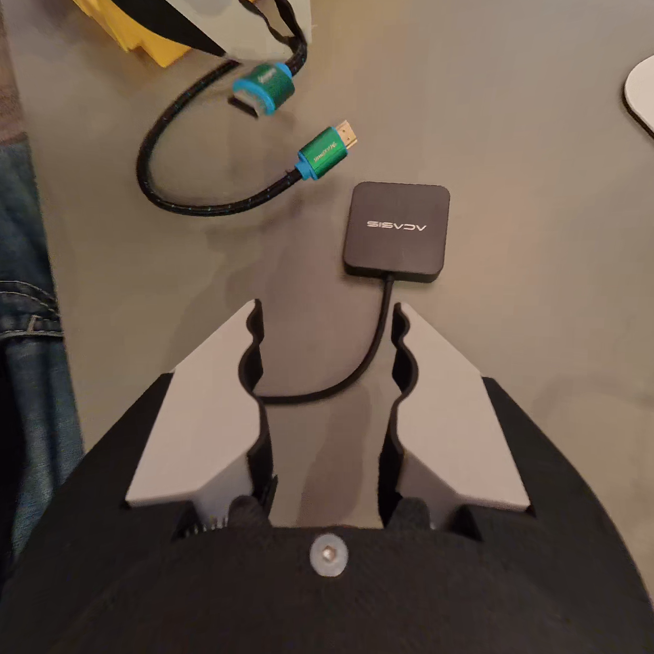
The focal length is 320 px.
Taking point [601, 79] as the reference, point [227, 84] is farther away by 41 mm.
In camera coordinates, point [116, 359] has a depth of 212 mm.
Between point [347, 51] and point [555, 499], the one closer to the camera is point [555, 499].
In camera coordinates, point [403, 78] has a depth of 242 mm.
